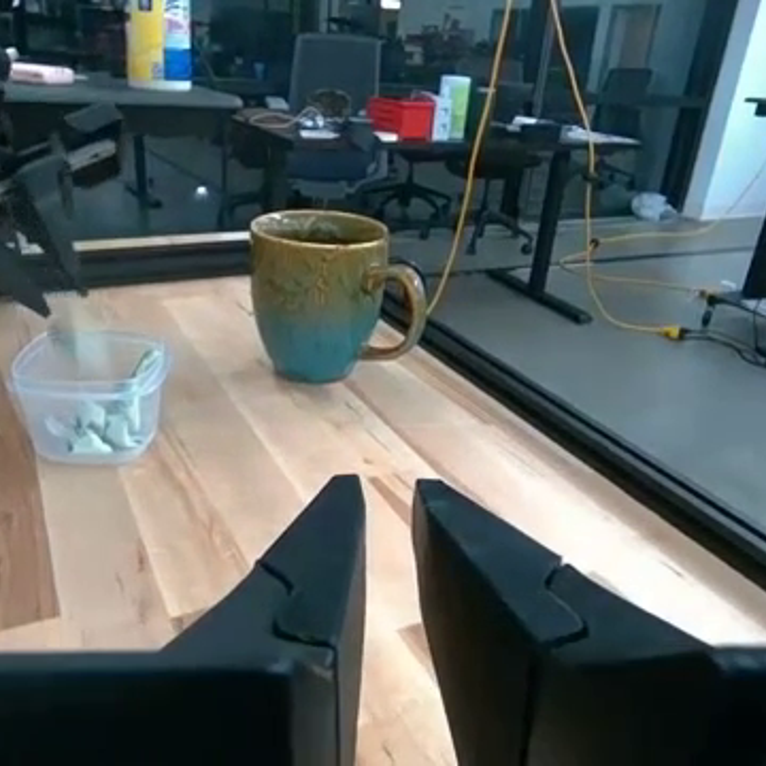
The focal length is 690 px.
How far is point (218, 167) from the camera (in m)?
3.402
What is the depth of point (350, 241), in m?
0.531
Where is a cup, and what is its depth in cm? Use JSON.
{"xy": [326, 269], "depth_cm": 46.8}
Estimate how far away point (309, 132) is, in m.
2.465
